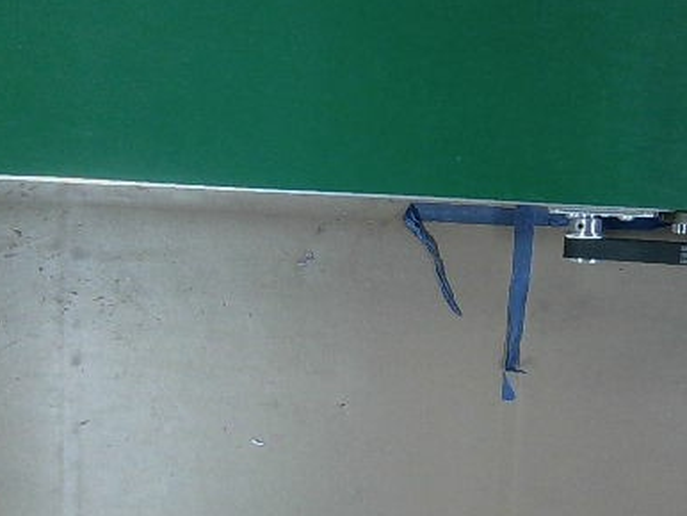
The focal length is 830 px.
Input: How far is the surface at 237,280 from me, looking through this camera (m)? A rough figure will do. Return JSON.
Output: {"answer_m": 0.46}
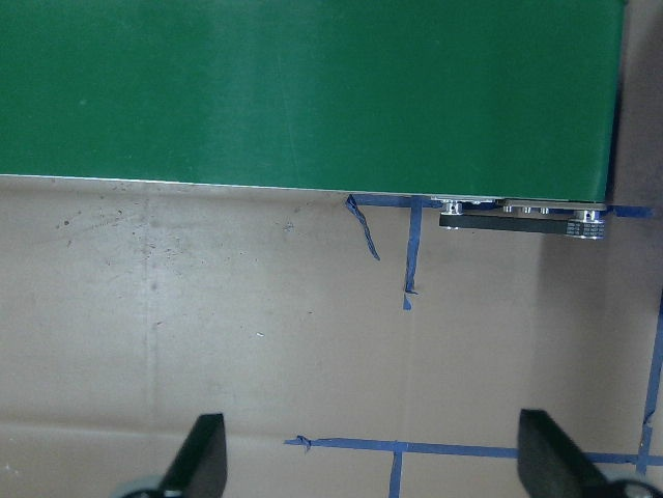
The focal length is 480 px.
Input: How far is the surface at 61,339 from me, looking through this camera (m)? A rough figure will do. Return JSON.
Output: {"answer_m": 0.47}
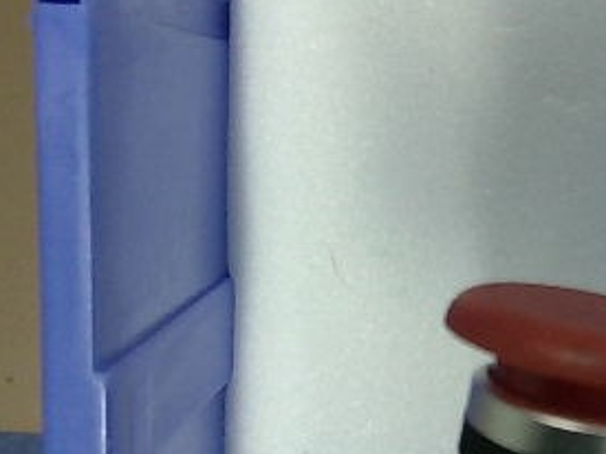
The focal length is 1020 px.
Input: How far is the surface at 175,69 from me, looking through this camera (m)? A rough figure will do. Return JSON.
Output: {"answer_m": 0.27}
